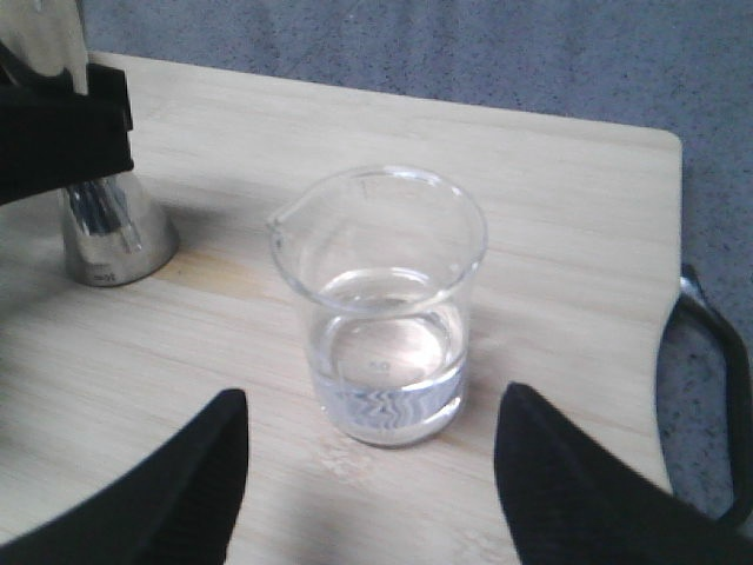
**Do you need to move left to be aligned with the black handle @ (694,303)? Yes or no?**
No.

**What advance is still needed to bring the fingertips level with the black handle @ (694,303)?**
7.9 centimeters.

